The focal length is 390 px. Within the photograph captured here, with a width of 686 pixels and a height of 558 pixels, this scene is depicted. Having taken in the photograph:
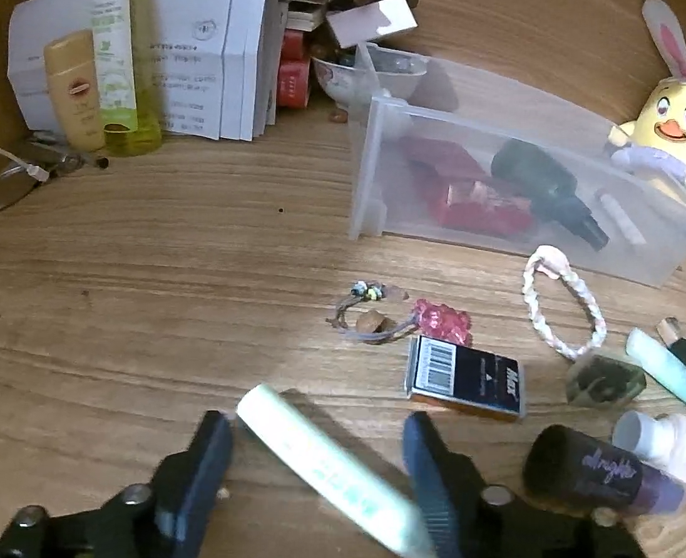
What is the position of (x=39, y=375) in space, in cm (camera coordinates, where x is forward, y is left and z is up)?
(12.0, 12.7, -3.7)

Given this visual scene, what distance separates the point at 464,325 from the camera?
16.8cm

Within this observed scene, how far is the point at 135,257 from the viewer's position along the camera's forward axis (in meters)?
0.18

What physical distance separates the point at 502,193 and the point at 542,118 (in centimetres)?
18.0

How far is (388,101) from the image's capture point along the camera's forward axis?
5.94 inches

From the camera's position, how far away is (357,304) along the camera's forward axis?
17.1 cm

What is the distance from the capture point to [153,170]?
0.24 metres

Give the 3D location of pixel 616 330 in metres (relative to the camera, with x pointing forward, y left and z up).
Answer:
(0.186, -0.164, -0.025)

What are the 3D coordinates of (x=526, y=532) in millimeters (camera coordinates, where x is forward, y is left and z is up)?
(58, -38, -49)

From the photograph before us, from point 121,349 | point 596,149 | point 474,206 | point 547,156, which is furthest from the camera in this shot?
point 596,149

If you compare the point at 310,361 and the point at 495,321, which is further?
the point at 495,321

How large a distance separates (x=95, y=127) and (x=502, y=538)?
12.90 inches

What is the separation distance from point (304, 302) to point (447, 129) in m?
0.10

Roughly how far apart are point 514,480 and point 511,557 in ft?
0.26

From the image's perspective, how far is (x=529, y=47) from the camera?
34.2 centimetres

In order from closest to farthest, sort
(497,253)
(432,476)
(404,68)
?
(432,476) < (497,253) < (404,68)

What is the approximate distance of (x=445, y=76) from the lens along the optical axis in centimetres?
27.9

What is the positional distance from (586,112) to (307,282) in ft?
1.02

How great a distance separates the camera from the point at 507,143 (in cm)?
16.2

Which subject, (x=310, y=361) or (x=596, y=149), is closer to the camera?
(x=310, y=361)

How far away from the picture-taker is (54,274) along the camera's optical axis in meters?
0.16

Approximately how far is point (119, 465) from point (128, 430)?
0.55 inches

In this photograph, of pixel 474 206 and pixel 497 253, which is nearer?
pixel 474 206
